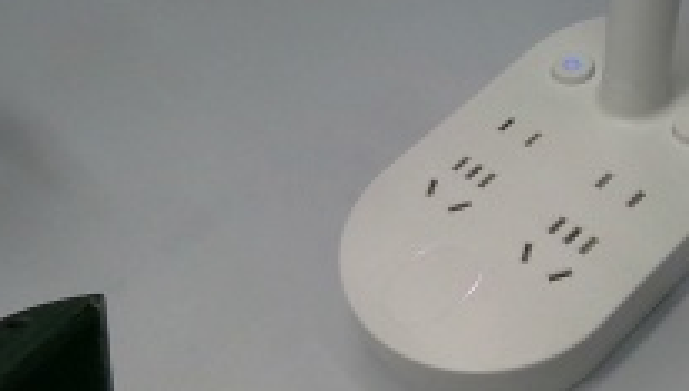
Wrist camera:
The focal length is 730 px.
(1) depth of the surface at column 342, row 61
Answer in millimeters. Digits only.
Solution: 363
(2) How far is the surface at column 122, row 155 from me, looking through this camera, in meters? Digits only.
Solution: 0.36
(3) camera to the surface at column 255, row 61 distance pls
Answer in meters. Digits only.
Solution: 0.38
